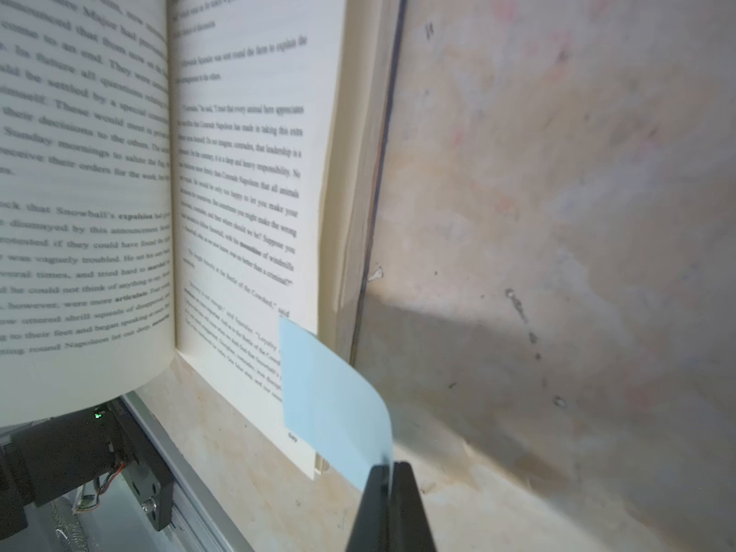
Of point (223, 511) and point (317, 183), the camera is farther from point (223, 511).
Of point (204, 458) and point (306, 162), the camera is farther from point (204, 458).
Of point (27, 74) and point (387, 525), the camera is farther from point (27, 74).
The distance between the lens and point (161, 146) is 15.7 cm.
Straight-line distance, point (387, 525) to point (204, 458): 21.7 cm.
